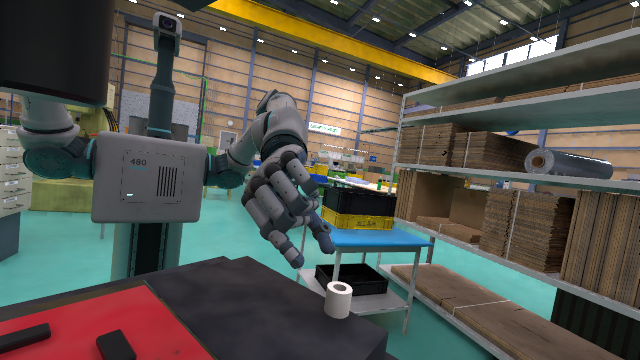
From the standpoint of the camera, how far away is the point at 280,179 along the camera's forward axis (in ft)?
0.79

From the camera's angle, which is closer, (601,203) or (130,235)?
(130,235)

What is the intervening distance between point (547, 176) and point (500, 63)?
586.40 inches

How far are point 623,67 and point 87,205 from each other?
5.03 metres

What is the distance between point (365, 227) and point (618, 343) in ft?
5.50

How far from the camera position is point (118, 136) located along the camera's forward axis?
0.65m

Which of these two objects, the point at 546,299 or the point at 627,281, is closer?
the point at 627,281

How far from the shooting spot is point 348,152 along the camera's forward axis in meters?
16.67

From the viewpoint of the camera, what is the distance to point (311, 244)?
10.594 feet

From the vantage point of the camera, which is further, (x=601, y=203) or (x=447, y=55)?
(x=447, y=55)

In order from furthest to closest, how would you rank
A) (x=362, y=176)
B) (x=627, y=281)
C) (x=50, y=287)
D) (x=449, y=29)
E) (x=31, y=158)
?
1. (x=449, y=29)
2. (x=362, y=176)
3. (x=50, y=287)
4. (x=627, y=281)
5. (x=31, y=158)

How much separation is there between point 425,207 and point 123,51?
14.78 m

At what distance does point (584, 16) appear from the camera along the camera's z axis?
9.42 m

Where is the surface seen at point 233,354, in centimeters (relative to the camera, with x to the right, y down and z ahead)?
(-5.9, 11.8, 17.1)

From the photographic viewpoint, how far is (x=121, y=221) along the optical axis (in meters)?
0.68

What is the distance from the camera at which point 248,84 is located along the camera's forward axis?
13.60 metres

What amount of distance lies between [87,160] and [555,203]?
6.536ft

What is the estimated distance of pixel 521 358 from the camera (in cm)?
139.7

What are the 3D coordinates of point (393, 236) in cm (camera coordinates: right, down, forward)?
(47.6, 36.6, 163.7)

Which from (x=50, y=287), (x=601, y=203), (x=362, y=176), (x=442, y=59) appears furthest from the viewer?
(x=442, y=59)

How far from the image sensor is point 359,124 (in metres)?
16.44

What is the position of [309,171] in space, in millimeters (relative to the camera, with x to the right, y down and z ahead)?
(-179, -145, 4297)

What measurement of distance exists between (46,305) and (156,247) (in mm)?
830
